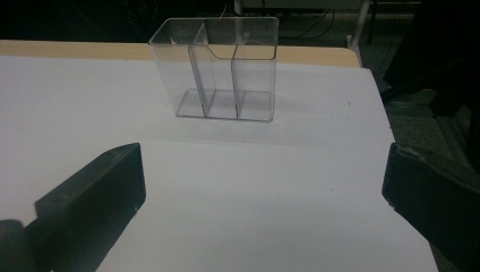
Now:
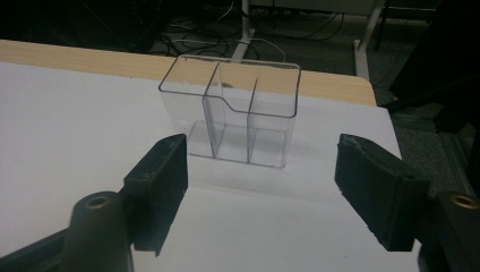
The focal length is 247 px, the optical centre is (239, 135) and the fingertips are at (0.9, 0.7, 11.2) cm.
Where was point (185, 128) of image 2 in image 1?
[178, 96]
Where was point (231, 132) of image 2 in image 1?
[221, 95]
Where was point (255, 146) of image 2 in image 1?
[243, 106]
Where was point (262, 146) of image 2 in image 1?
[250, 105]
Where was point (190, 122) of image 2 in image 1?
[183, 90]
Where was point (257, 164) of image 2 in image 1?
[246, 120]
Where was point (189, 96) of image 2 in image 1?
[176, 48]
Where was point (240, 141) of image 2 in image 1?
[230, 102]
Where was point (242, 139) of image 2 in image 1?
[231, 101]
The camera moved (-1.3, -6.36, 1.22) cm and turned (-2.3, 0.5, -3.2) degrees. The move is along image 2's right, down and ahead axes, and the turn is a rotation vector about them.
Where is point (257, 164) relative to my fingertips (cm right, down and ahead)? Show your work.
In image 1: (246, 120)
Lens distortion: small
Corrected for the turn = (246, 120) rotated by (2.3, -0.5, 3.2) degrees = (245, 110)
Parallax in y = 110 − 164 = -54 px
Pixels from centre = 110 − 135 = -25 px
Depth = (focal length × move down − pixels from centre × move ahead) ÷ parallax = (247 × (-6.36) − (-25) × 1.22) ÷ (-54) = (-1570.92 − (-30.5)) ÷ (-54) = -1540.42 ÷ (-54) = 28.5 cm
Right of the camera = (x − centre x) × depth ÷ focal length = (257 − 239) × 28.5 ÷ 247 = 2.1 cm
Down from the camera = (y − centre y) × depth ÷ focal length = (164 − 135) × 28.5 ÷ 247 = 3.3 cm
Offset = (right, down, depth) − fingertips = (2.1, 3.3, 28.5) − (0.9, 0.7, 11.2) = (1.2, 2.6, 17.3) cm
Would the fingertips close on that exact spot? no
